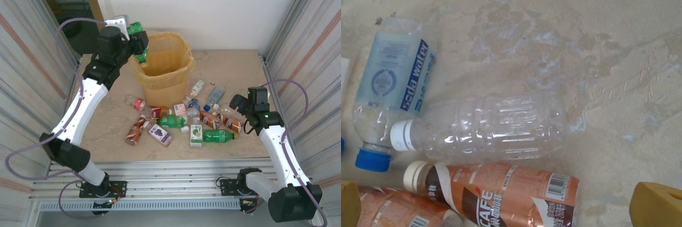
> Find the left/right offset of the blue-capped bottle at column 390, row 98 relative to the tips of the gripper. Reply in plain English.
The sideways correction needed to align the end effector with the blue-capped bottle at column 390, row 98 is 103 mm left.
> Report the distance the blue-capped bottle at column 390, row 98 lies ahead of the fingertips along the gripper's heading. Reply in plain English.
The forward offset of the blue-capped bottle at column 390, row 98 from the gripper's fingertips along the gripper's axis is 168 mm.
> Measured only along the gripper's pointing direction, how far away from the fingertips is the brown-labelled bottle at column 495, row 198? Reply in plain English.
Ignoring sideways offset, the brown-labelled bottle at column 495, row 198 is ahead of the fingertips along the gripper's pointing direction by 85 mm.
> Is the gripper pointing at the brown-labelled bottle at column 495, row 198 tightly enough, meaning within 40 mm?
no
